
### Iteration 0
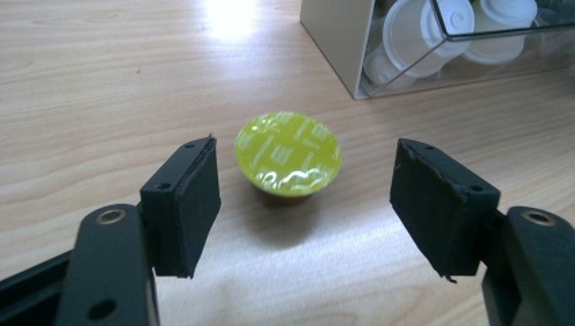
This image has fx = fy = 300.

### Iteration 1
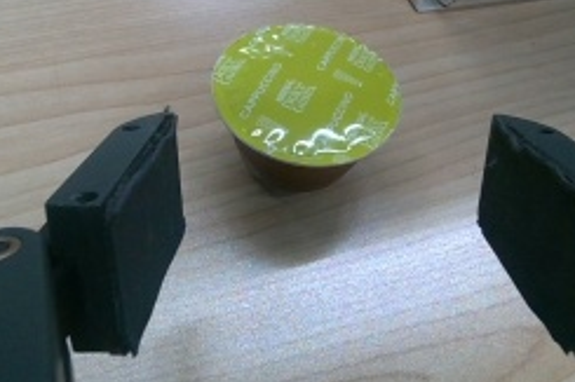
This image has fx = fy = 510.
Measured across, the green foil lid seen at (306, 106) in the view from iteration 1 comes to 5.2 cm.
